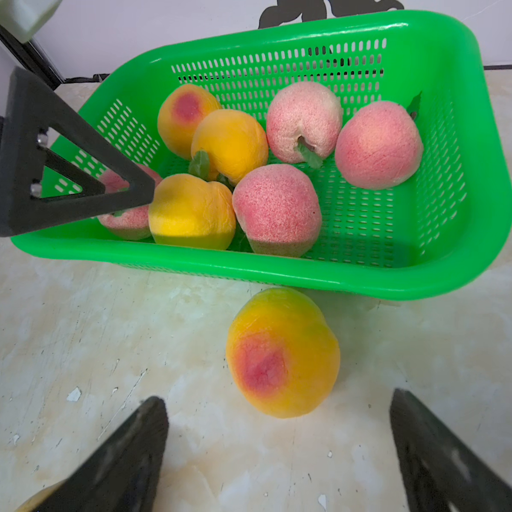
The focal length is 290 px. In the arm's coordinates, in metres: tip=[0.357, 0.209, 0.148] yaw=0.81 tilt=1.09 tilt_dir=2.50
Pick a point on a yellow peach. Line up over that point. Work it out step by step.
Yellow peach: pixel (283, 354)
Spot straight below the gripper: (321, 439)
Gap right in the image ≈ -0.013 m
Gap up in the image ≈ 0.036 m
Image right, in the arm's axes = (cos(yaw), sin(yaw)) = (cos(0.81), sin(0.81)) = (0.689, 0.724)
Image up, in the arm's axes = (-sin(yaw), cos(yaw)) = (-0.724, 0.689)
Move = gap right × image right + gap up × image up = -0.013 × (0.689, 0.724) + 0.036 × (-0.724, 0.689) = (-0.035, 0.015) m
Target = tip + move = (0.357, 0.209) + (-0.035, 0.015) = (0.322, 0.224) m
Distance to move = √((-0.035)² + 0.015²) = 0.038 m
Lined up before moving (within 0.02 m)? 0.038 ≥ 0.02, so no
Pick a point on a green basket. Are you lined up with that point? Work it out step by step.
Green basket: pixel (408, 240)
Spot straight below the gripper: (321, 439)
Gap right in the image ≈ 0.089 m
Gap up in the image ≈ 0.141 m
Image right, in the arm's axes = (cos(yaw), sin(yaw)) = (cos(0.81), sin(0.81)) = (0.689, 0.724)
Image up, in the arm's axes = (-sin(yaw), cos(yaw)) = (-0.724, 0.689)
Move = gap right × image right + gap up × image up = 0.089 × (0.689, 0.724) + 0.141 × (-0.724, 0.689) = (-0.041, 0.162) m
Target = tip + move = (0.357, 0.209) + (-0.041, 0.162) = (0.316, 0.371) m
Distance to move = √((-0.041)² + 0.162²) = 0.167 m
Lined up (within 0.02 m)? 0.167 ≥ 0.02, so no
